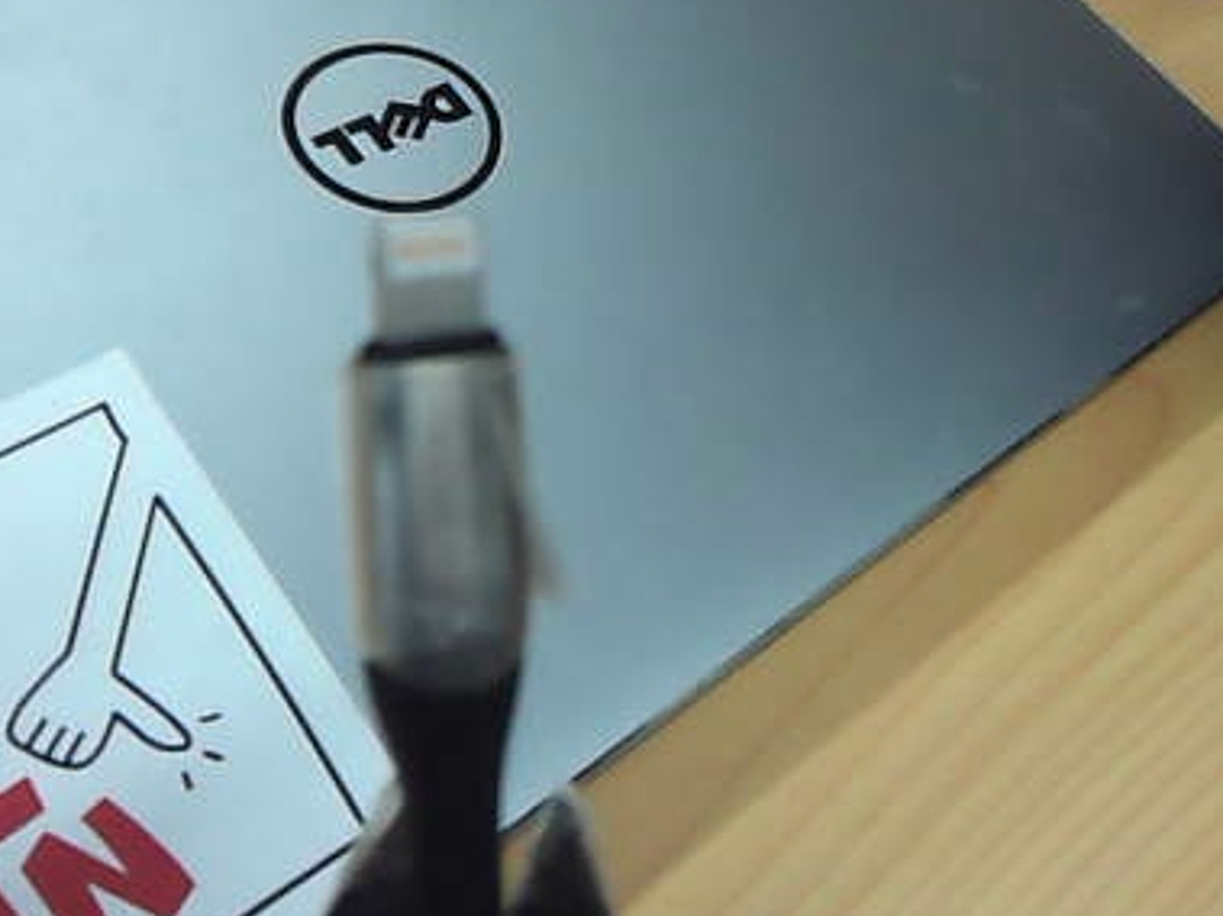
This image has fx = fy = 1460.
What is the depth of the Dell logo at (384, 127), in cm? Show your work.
True size ~ 4.0 cm
Endpoints: (282, 127), (498, 127)
Size in pixels = 498 - 282 = 216 px
Distance from the camera = focal length * true size / size in pixels = 1460 * 4.0 / 216 = 27.0 cm
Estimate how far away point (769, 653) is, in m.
0.25
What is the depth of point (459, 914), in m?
0.08
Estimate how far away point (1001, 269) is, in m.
0.29
